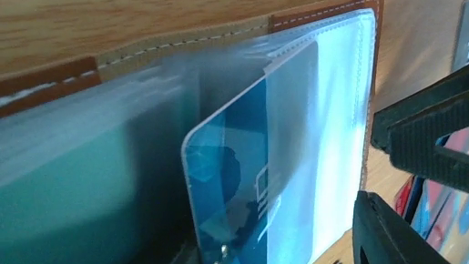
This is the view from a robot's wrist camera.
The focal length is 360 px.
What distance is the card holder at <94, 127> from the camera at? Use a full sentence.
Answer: The depth of the card holder at <94, 127> is 6.8 cm.
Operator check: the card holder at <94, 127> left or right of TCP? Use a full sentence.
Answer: The card holder at <94, 127> lies to the gripper's left.
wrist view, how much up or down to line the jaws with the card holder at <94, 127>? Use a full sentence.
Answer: The gripper-frame vertical offset from the gripper line to the card holder at <94, 127> comes out to 3.5 cm up.
